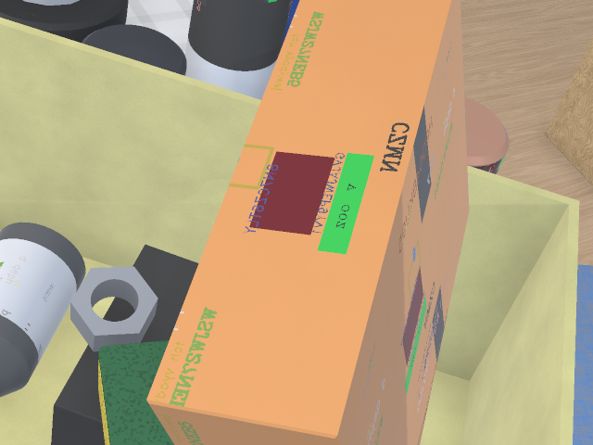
Between the nut at (120, 288) and the surface at (332, 282), the one that lies farther from the camera is the nut at (120, 288).
Straight-line distance, the nut at (120, 288) to the surface at (87, 164): 115 millimetres.
The distance from the camera to the surface at (87, 164) is 609 millimetres.
Judging by eye, the surface at (235, 16) is 750 millimetres from the camera.
The vector from the surface at (504, 84) to the surface at (570, 390) has a length of 1826 millimetres.
